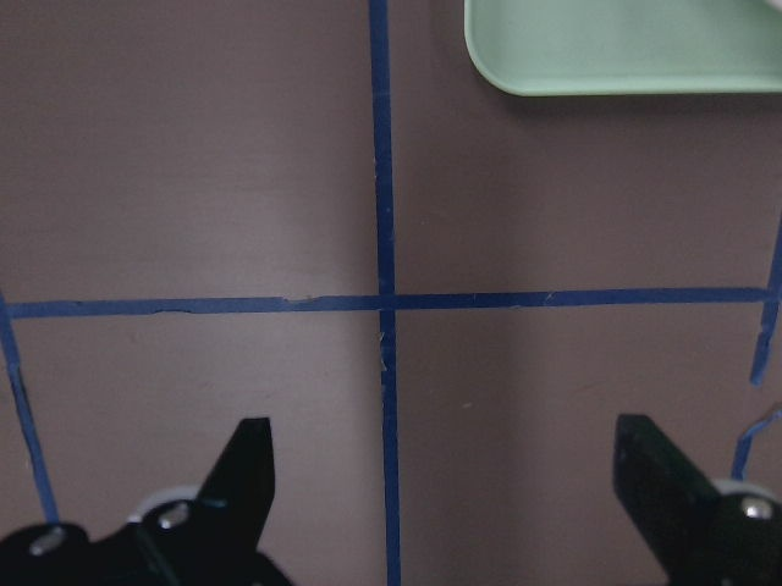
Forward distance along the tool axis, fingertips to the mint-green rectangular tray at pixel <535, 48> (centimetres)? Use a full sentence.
The remaining forward travel before the fingers are even with the mint-green rectangular tray at pixel <535, 48> is 14.4 cm.
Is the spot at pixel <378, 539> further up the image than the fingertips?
No.
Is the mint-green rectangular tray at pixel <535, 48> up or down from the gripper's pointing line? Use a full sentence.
In the gripper's frame, the vertical direction toward the mint-green rectangular tray at pixel <535, 48> is up.
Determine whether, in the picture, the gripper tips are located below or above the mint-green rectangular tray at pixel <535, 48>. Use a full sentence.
In the picture, the gripper tips are below the mint-green rectangular tray at pixel <535, 48>.
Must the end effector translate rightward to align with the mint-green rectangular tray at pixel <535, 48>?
Yes.
